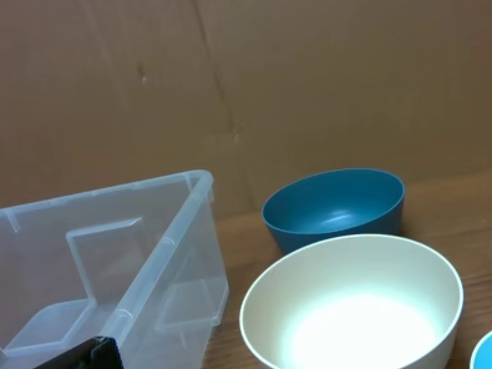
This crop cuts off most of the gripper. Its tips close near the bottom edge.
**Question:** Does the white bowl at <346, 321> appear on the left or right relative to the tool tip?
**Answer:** right

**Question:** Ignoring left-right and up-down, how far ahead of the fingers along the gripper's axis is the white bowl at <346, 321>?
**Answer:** 22.5 cm

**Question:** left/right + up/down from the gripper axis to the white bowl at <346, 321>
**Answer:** right by 3.6 cm, then down by 17.4 cm

